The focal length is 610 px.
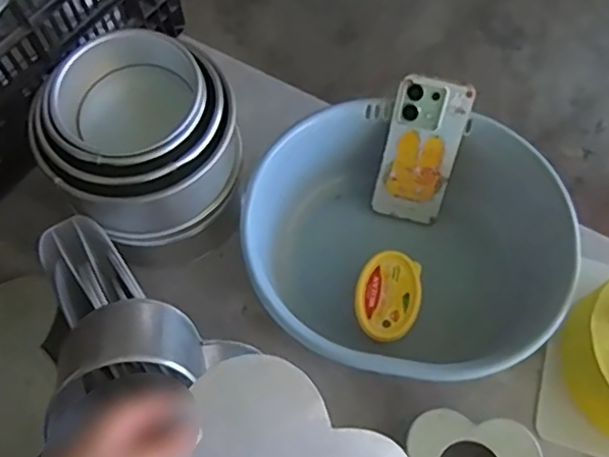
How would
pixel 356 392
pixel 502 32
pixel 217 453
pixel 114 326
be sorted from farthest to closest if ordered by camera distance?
pixel 502 32, pixel 356 392, pixel 114 326, pixel 217 453

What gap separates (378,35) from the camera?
175.7 cm

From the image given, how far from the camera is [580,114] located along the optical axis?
156.9 centimetres

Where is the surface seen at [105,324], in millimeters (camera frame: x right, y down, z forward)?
(-161, 78, 494)

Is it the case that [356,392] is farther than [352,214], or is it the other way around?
[352,214]

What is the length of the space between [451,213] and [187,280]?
308mm

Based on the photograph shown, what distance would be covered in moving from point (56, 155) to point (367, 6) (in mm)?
1409

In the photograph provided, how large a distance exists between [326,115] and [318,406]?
0.33m

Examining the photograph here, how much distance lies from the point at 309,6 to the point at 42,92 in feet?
4.37

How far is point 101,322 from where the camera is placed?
497 mm

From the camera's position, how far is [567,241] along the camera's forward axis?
588 mm

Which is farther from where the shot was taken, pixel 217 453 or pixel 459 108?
pixel 459 108

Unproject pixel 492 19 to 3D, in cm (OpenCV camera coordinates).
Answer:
(53.2, -59.1, 172.5)

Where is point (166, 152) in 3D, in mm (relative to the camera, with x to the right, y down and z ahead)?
(-123, -68, 544)

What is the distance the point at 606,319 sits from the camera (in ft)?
1.88

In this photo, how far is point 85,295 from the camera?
58.2cm

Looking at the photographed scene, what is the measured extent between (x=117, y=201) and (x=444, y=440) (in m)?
0.36

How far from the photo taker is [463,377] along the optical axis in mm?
530

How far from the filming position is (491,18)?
1725 mm

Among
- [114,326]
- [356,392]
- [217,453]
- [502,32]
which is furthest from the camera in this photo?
[502,32]

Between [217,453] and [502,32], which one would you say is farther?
[502,32]

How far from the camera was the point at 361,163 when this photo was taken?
69.9 centimetres
